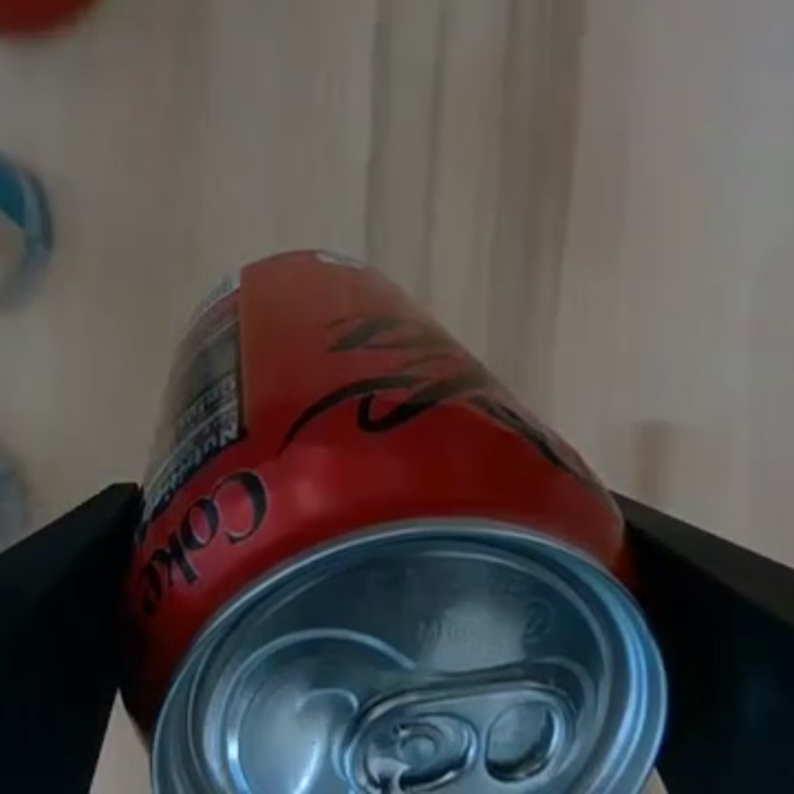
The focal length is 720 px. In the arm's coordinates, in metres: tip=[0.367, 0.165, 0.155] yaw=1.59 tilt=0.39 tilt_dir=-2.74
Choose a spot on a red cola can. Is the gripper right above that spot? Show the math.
Red cola can: pixel (391, 642)
Going straight down, the gripper lands at: (382, 528)
Offset right in the image ≈ 0.003 m
Offset up in the image ≈ -0.007 m
Image right, in the arm's axes = (cos(yaw), sin(yaw)) = (cos(1.59), sin(1.59)) = (-0.019, 1.000)
Image up, in the arm's axes = (-sin(yaw), cos(yaw)) = (-1.000, -0.019)
Move = offset right · image right + offset up · image up = 0.003 · (-0.019, 1.000) + (-0.007) · (-1.000, -0.019) = (0.007, 0.003) m
New position = tip + move = (0.367, 0.165) + (0.007, 0.003) = (0.374, 0.168) m
Length of the move = √(0.007² + 0.003²) = 0.008 m
Lined up (within 0.02 m)? 0.008 < 0.02, so yes
